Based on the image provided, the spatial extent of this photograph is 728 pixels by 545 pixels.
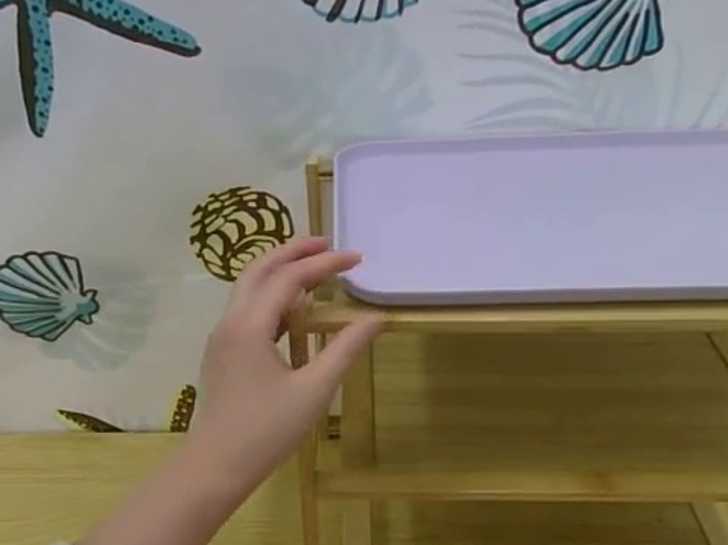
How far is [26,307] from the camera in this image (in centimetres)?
65.0

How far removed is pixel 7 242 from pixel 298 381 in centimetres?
35.6

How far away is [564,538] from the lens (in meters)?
0.62

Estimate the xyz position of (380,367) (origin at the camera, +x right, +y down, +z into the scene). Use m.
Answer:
(0.012, 0.079, 0.604)

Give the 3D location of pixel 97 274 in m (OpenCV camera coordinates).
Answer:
(-0.218, 0.001, 0.646)

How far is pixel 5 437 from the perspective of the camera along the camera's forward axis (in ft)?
2.45

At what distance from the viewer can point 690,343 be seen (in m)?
0.63

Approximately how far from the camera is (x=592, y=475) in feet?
1.65

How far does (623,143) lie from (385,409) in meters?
0.26

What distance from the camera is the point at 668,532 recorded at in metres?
0.63

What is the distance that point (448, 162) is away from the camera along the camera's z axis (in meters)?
0.55

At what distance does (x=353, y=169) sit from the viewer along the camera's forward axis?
54.6cm

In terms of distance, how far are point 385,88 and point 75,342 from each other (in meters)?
0.36

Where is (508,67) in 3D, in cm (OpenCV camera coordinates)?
(9.5, -15.1, 57.1)

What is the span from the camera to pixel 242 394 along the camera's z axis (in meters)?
0.36
